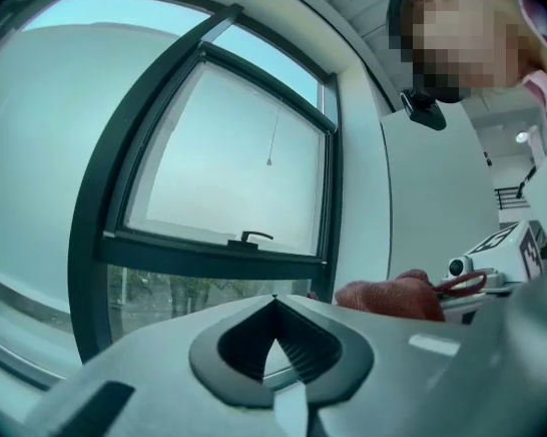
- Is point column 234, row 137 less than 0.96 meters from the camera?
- Yes.
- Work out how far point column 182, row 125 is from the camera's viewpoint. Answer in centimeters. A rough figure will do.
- 46 centimeters.
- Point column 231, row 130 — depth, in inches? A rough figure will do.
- 22 inches.
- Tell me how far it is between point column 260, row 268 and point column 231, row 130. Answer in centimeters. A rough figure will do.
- 56 centimeters.
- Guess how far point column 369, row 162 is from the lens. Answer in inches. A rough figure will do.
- 27 inches.
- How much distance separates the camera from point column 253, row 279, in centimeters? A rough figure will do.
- 51 centimeters.
